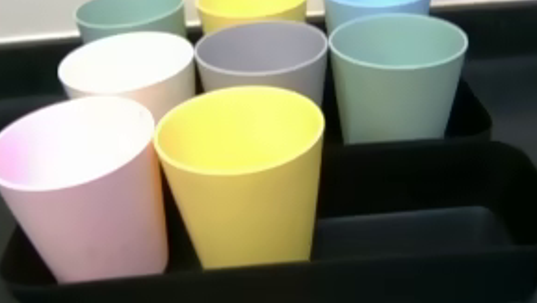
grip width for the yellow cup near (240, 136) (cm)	6.1
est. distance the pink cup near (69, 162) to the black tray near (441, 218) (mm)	200
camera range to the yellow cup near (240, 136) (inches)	11.9
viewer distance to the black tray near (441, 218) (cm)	33.7
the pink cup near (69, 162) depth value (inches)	11.8
